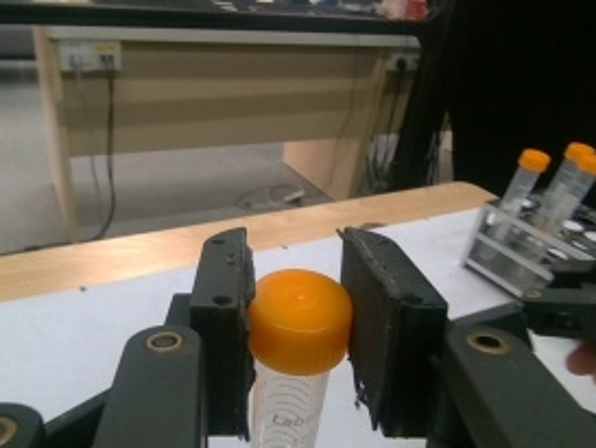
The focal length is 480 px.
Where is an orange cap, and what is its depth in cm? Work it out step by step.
Location: (302, 307)
Endpoints: (300, 269), (300, 374)
Size in pixels = 374 - 269 = 105 px
Real size ≈ 2.1 cm
Distance from the camera = focal length * real size / size in pixels = 480 * 2.1 / 105 = 9.6 cm
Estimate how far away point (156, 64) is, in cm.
143.9
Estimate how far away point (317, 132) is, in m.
1.787
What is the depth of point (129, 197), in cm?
204.4
